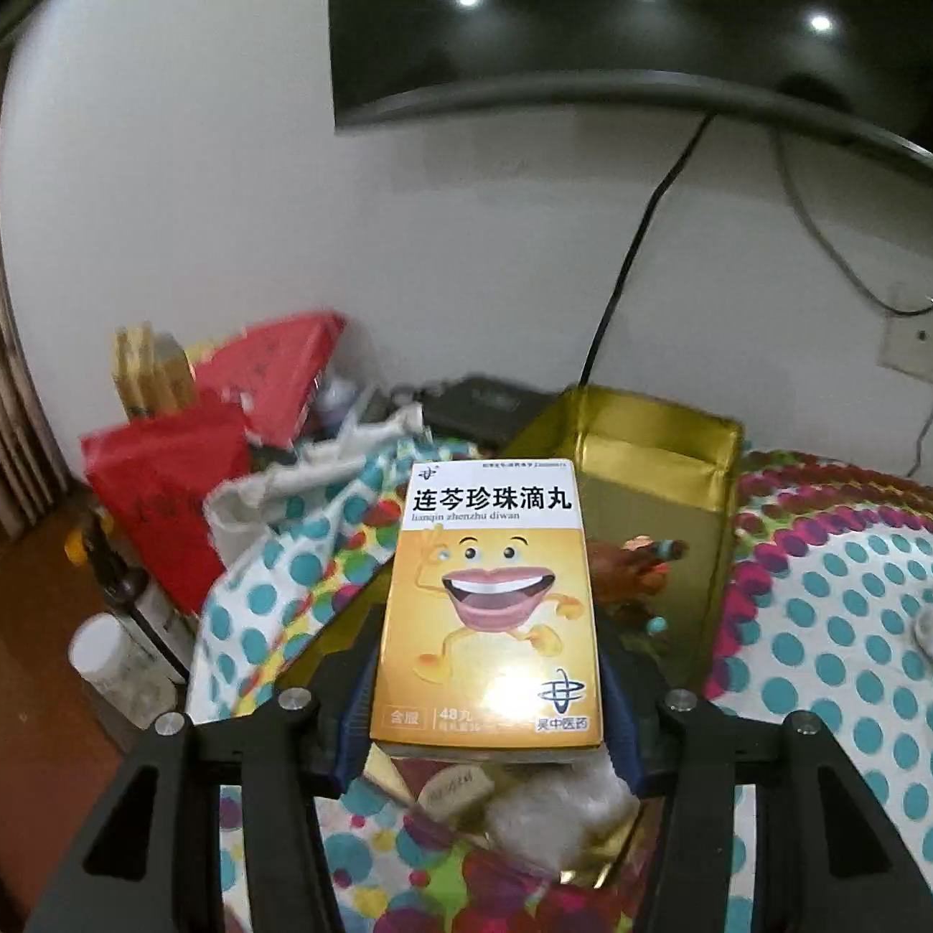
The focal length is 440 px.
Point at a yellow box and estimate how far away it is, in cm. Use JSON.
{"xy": [488, 656], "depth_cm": 9.3}
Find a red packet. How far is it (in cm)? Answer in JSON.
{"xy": [269, 370], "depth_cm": 43.1}
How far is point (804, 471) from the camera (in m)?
0.35
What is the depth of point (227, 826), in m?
0.14
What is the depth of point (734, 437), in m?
0.31
